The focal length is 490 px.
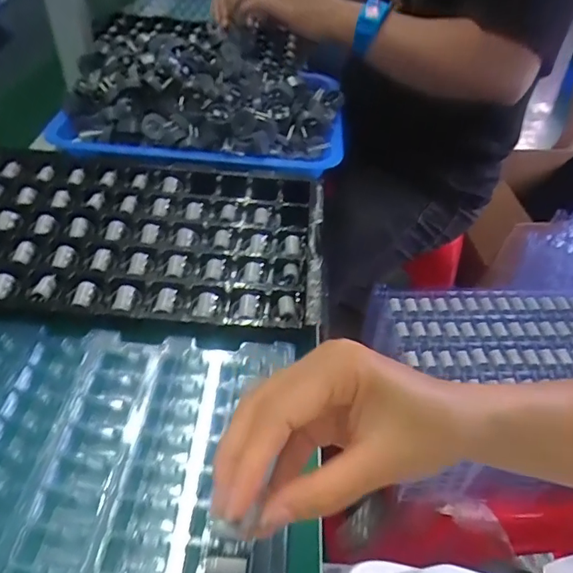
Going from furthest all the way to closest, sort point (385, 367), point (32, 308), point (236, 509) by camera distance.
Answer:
1. point (32, 308)
2. point (385, 367)
3. point (236, 509)

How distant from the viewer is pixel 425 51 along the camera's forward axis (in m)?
0.543

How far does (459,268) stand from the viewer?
3.729 feet

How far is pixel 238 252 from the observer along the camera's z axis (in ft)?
1.411

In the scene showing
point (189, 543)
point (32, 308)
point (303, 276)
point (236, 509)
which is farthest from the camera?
point (303, 276)

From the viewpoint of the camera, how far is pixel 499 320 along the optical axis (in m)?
0.610

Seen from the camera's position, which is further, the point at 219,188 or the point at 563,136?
the point at 563,136

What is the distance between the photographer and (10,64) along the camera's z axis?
120.5 cm

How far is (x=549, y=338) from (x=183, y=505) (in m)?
0.491

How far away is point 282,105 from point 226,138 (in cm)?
8.7

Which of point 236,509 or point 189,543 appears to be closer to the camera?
point 236,509

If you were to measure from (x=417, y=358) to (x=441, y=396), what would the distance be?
342 millimetres

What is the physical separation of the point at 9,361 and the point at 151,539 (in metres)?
0.163

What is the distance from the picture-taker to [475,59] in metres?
0.584

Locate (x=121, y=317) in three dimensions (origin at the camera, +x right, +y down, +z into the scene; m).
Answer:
(-0.122, 0.023, 0.366)

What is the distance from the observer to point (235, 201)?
0.477 m

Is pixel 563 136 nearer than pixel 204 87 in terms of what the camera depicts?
No

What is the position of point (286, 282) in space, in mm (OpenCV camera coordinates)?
(0, -3, 408)

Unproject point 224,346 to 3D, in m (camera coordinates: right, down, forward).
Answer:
(-0.045, 0.043, 0.359)

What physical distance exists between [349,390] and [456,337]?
1.379 feet

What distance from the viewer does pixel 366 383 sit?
8.22 inches

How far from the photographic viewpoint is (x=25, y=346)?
348 millimetres

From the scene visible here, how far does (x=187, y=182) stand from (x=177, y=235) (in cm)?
8.4
